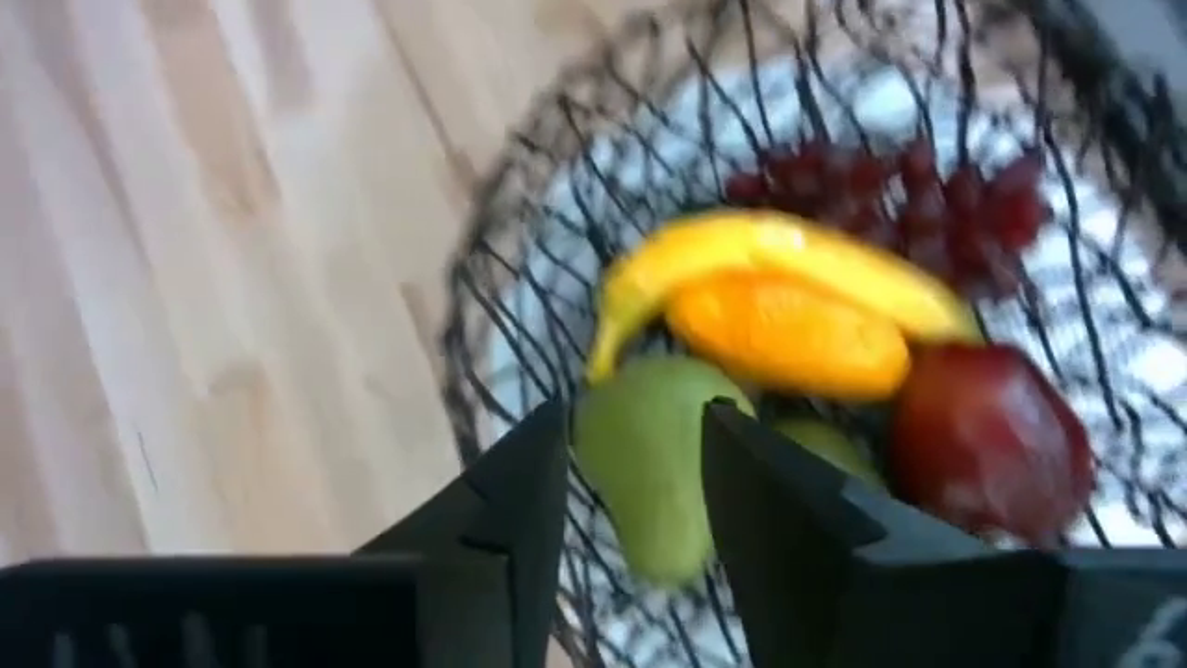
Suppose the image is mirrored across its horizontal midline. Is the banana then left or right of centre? right
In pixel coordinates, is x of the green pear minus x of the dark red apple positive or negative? negative
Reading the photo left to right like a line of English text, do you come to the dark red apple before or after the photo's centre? after
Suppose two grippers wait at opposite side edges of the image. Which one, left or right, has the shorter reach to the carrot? right
